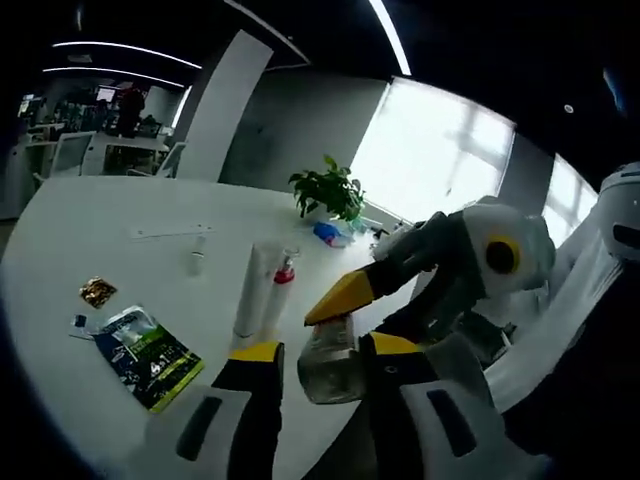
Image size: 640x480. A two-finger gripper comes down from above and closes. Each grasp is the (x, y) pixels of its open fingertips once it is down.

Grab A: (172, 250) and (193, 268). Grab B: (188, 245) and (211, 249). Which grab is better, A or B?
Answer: B

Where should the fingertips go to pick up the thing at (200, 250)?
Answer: [[189, 246], [208, 262]]

